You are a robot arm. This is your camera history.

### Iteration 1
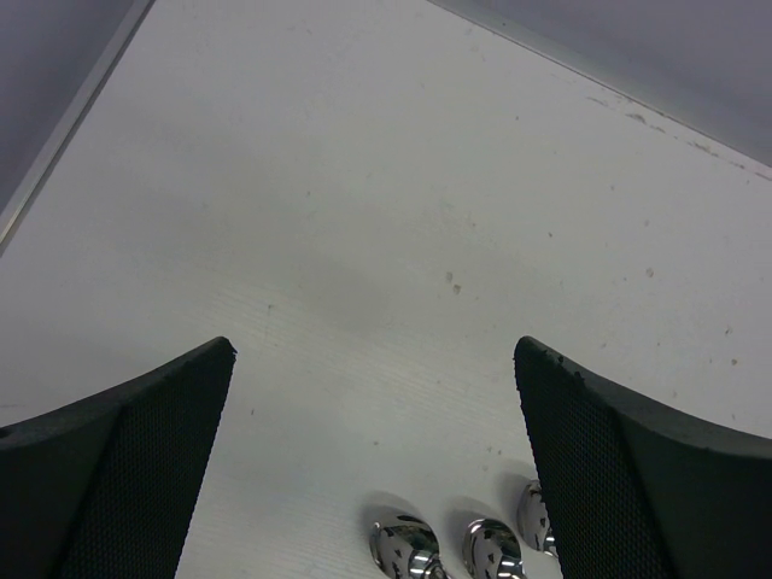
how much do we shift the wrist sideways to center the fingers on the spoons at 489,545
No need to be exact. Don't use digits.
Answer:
right by three inches

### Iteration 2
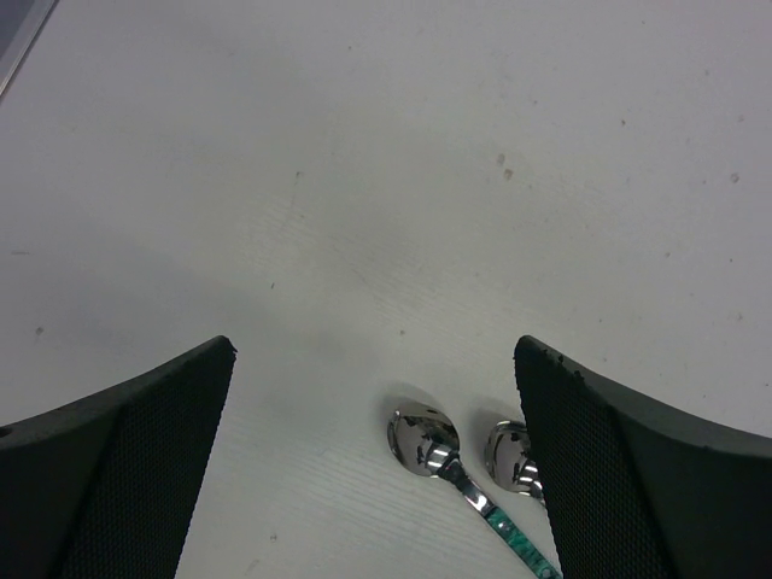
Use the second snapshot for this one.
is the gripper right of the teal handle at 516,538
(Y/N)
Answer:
N
